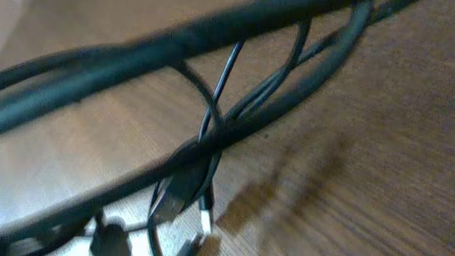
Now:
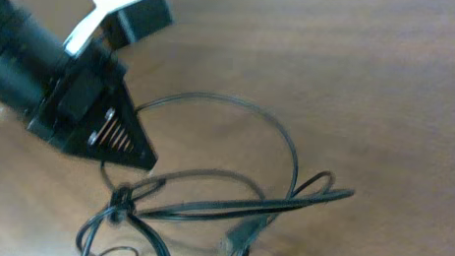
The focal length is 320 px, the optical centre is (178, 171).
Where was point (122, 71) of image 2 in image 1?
moved
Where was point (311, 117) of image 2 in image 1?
out of view
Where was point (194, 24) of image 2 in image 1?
out of view
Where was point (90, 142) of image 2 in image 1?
moved
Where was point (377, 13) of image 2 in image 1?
out of view
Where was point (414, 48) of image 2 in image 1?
out of view
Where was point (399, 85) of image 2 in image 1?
out of view
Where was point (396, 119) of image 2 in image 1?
out of view
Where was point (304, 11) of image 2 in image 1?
out of view
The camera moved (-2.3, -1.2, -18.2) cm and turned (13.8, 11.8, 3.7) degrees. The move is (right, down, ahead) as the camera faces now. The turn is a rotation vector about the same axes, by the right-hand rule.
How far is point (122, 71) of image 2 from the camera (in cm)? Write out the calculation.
In image 1: it moved, so can't triangulate
Depth ≈ 19.6 cm
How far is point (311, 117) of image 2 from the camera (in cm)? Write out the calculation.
In image 1: out of view, so can't triangulate
Depth ≈ 35.4 cm
